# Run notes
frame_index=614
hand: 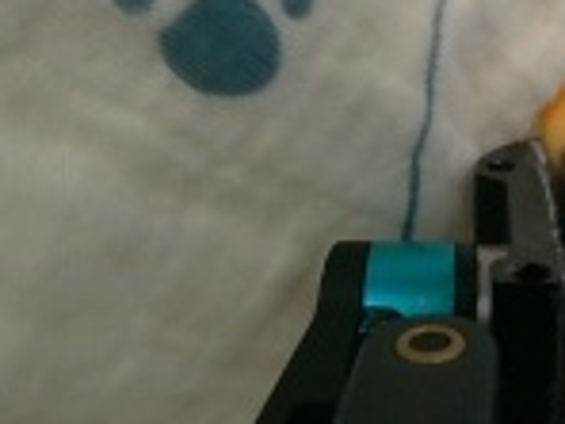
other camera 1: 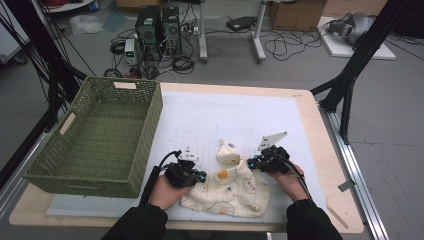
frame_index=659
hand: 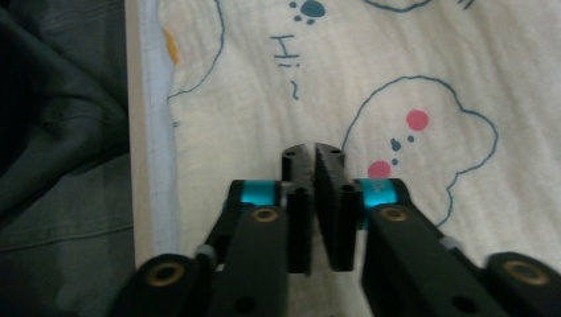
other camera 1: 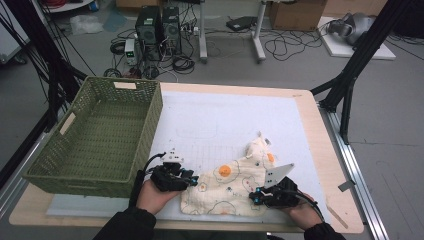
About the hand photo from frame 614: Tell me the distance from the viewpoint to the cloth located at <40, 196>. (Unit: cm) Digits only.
11.1
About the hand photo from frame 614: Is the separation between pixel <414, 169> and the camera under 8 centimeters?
no
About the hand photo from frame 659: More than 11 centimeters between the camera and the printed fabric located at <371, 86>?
yes
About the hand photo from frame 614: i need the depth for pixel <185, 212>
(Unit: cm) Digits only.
10.7
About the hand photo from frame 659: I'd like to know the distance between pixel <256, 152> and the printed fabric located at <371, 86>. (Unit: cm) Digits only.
6.7
